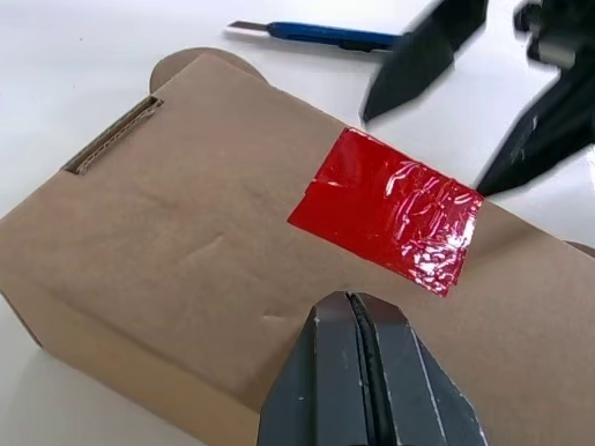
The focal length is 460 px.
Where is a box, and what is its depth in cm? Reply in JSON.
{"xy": [155, 267], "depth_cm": 9.9}
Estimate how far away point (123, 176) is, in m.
0.111
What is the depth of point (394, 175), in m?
0.131
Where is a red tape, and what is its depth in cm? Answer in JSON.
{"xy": [373, 201], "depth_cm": 12.4}
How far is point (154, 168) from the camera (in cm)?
11.4
